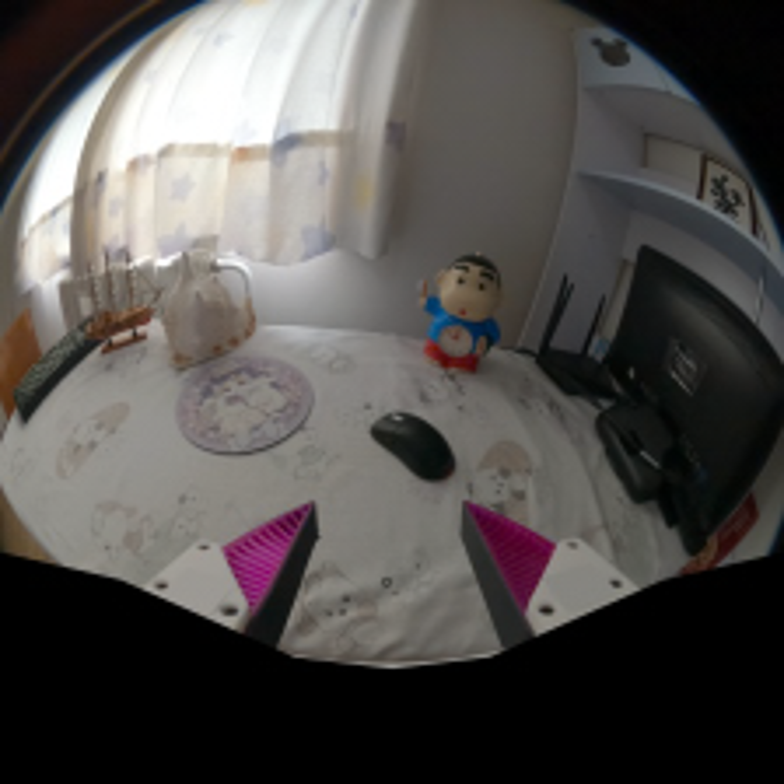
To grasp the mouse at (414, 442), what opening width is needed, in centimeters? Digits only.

6.0

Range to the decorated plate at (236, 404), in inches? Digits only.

16.5

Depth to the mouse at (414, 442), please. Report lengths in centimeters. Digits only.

39.0

